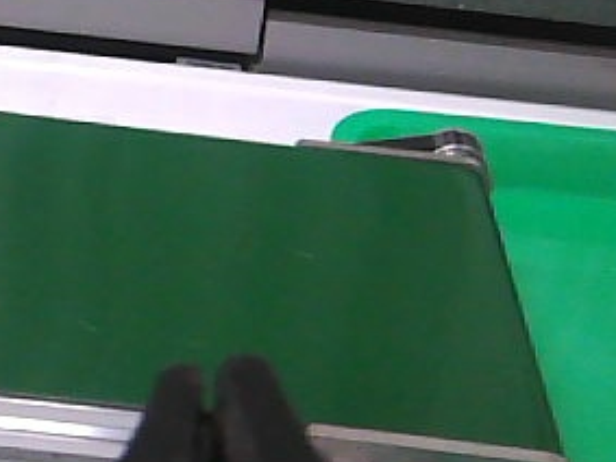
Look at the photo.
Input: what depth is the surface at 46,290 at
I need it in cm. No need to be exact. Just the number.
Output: 34
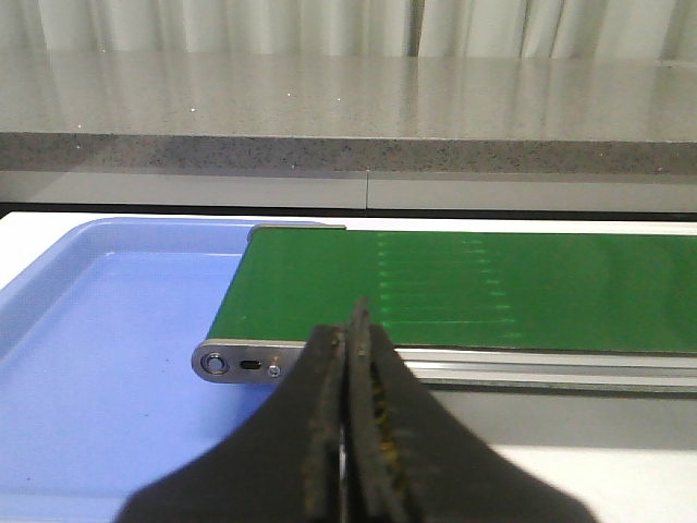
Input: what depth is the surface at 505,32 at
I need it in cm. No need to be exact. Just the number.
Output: 110
